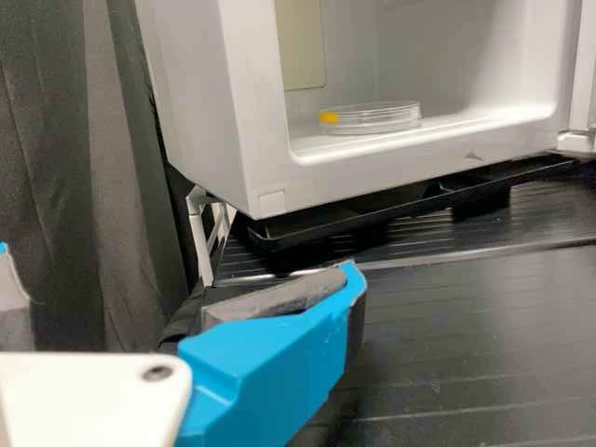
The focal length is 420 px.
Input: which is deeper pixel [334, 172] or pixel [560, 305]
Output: pixel [334, 172]
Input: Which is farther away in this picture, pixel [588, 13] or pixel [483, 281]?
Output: pixel [588, 13]
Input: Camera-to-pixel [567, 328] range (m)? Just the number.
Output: 0.194
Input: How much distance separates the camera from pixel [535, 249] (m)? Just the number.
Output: 0.277
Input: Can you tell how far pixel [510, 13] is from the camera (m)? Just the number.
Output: 0.382
